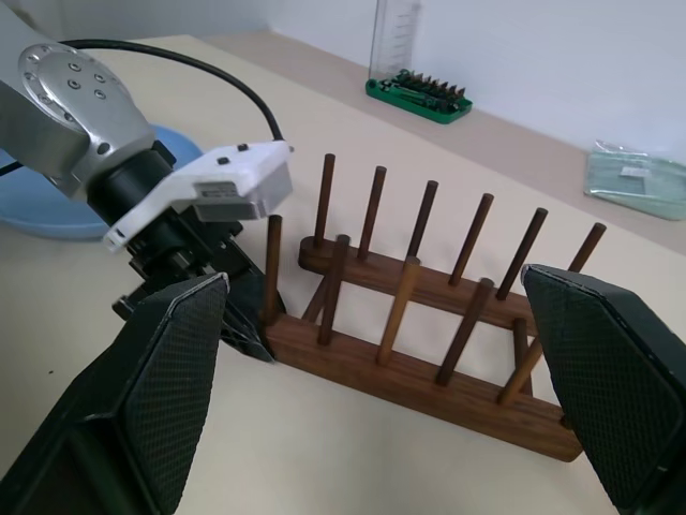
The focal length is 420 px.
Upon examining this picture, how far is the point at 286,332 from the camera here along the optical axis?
0.853 ft

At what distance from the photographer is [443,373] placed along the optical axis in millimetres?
238

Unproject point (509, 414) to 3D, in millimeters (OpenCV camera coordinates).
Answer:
(97, 91, 236)

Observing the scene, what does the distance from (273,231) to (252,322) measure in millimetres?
64

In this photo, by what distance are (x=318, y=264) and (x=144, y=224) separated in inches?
5.75

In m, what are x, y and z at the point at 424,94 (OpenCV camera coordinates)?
(0.136, -0.249, 0.651)

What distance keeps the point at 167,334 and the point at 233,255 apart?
207 mm

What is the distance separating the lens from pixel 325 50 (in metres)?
0.832

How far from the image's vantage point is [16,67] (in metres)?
0.193

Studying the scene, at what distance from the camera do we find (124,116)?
22.6cm

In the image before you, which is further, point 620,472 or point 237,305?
point 237,305

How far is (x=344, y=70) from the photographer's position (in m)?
0.779

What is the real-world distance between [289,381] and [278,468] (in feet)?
0.168

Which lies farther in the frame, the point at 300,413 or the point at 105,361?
the point at 300,413

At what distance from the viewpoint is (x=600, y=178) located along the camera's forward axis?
21.48 inches

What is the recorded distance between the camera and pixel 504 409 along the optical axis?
23.7 cm

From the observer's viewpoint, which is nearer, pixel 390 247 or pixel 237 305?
pixel 237 305

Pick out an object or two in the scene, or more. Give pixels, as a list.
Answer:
- rack [429, 354]
